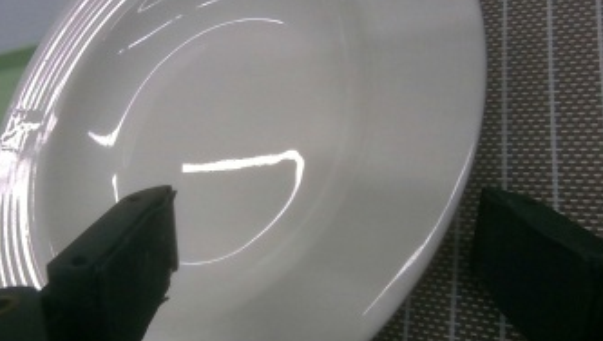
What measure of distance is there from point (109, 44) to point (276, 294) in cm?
14.8

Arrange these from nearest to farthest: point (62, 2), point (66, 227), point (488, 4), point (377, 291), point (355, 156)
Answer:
point (377, 291), point (355, 156), point (488, 4), point (66, 227), point (62, 2)

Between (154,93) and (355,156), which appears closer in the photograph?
(355,156)

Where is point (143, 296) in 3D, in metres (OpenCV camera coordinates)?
(-0.031, 0.025, 0.076)

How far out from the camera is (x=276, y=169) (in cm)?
14.7

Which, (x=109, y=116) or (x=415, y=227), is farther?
(x=109, y=116)

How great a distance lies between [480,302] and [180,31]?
0.538ft

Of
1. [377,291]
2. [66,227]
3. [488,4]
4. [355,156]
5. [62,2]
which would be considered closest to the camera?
[377,291]

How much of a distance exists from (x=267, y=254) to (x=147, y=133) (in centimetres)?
8.8

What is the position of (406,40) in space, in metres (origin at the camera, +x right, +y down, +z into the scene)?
(0.029, -0.036, 0.110)

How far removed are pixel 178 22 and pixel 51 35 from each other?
0.219 feet

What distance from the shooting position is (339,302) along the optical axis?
10.1cm

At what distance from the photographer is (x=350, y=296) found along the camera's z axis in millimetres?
100

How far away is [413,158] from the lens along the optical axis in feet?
0.338

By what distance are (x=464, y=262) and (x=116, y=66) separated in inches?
6.84

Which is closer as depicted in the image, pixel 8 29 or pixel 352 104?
pixel 352 104

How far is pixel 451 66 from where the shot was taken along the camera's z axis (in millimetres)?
101

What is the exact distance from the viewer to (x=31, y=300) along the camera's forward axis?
2.29 inches

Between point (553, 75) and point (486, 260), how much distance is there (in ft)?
0.239

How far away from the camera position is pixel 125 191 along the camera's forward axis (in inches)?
6.81

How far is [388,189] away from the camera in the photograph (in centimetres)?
10.5

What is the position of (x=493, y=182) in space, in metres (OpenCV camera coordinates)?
(0.060, 0.004, 0.126)

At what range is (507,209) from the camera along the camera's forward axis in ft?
0.271
